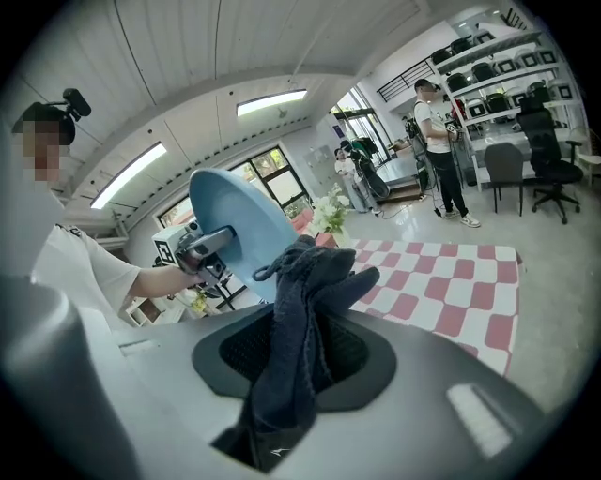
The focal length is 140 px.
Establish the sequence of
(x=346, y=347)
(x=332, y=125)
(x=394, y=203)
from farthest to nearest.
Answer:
(x=332, y=125)
(x=394, y=203)
(x=346, y=347)

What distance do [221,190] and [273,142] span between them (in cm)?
386.0

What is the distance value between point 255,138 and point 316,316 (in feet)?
12.823

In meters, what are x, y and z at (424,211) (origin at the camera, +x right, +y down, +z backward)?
(1.940, -0.370, -1.726)

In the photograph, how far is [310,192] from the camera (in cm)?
369.5

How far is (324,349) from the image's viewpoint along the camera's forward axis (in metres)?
0.087

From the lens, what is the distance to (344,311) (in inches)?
3.45

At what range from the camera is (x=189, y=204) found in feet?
9.137

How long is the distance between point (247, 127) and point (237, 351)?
349.0cm

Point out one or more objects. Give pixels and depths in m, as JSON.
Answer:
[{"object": "cloth", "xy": [300, 322], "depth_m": 0.088}]

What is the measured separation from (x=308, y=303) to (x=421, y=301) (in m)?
0.426

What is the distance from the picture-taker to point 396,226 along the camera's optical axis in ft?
6.317

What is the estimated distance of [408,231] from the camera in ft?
5.521

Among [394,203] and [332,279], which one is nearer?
[332,279]

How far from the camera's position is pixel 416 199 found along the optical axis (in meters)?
2.077

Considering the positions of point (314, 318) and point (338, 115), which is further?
point (338, 115)

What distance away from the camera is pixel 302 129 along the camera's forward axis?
11.266 ft

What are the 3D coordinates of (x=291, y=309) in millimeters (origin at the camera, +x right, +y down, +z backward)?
(-4, 50, -88)
